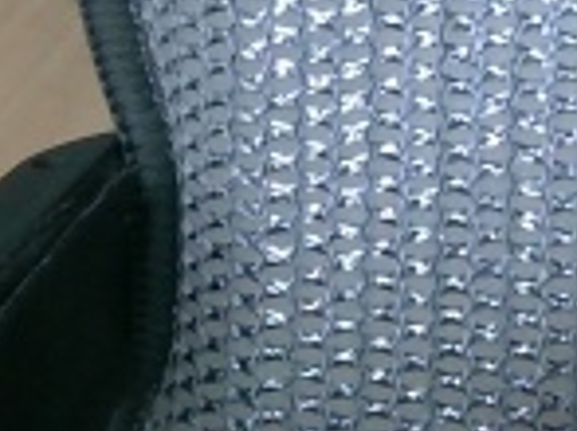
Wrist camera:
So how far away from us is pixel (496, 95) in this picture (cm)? ~7.4 cm.
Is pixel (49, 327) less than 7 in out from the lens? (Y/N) Y.
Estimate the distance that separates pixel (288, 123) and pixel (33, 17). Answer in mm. ~153 mm.
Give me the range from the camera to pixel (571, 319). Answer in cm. ~7.7 cm.
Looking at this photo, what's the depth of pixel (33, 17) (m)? ~0.214 m.
